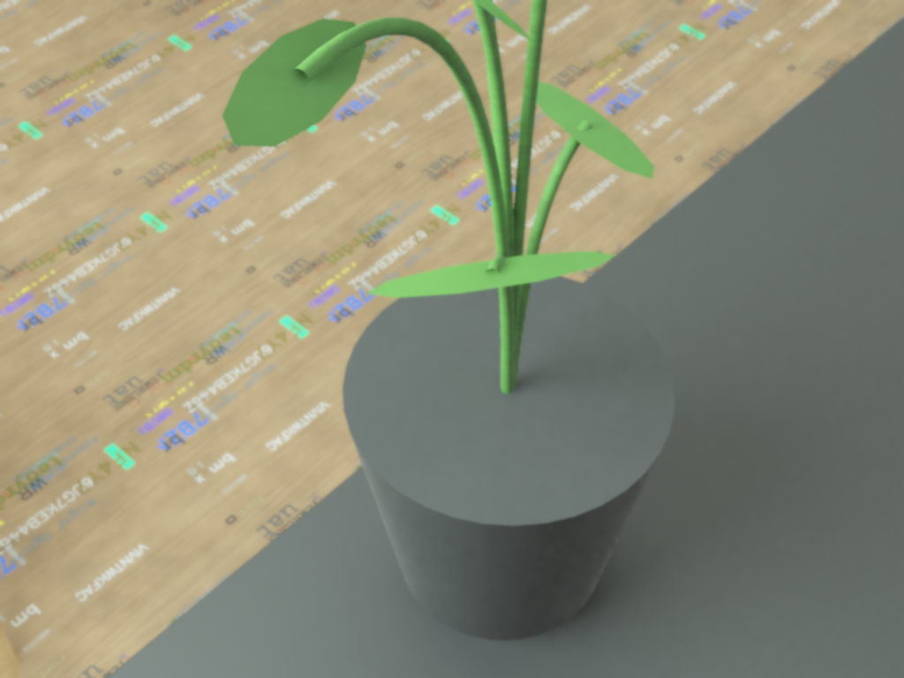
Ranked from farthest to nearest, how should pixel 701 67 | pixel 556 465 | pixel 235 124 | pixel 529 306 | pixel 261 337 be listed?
pixel 701 67, pixel 261 337, pixel 529 306, pixel 556 465, pixel 235 124

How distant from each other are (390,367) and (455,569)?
0.243 feet

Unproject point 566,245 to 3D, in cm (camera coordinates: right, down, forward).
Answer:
(13.7, -11.1, 173.2)

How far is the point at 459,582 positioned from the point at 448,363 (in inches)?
3.06

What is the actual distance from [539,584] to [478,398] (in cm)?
7.0

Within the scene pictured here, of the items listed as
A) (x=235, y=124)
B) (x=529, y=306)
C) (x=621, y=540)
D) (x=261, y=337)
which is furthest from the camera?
(x=261, y=337)

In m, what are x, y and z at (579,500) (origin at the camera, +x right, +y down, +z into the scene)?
(0.042, 0.053, 0.472)

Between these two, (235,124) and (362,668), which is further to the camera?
(362,668)

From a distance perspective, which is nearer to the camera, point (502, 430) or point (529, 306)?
point (502, 430)

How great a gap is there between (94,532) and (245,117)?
1255 mm

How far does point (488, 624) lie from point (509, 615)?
0.49 inches

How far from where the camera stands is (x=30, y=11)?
6.693 ft

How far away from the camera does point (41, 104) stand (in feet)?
6.253

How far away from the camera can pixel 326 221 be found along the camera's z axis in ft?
5.775

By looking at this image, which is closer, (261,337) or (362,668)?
(362,668)

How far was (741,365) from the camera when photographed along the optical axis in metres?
0.645

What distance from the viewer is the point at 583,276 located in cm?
169.8

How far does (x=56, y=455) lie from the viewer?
60.09 inches

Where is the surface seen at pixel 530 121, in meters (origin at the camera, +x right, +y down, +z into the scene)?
(0.022, -0.061, 0.407)

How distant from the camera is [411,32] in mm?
327

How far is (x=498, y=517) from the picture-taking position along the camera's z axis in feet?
1.533

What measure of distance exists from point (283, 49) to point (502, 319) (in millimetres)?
184

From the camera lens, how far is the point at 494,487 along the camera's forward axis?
475 mm
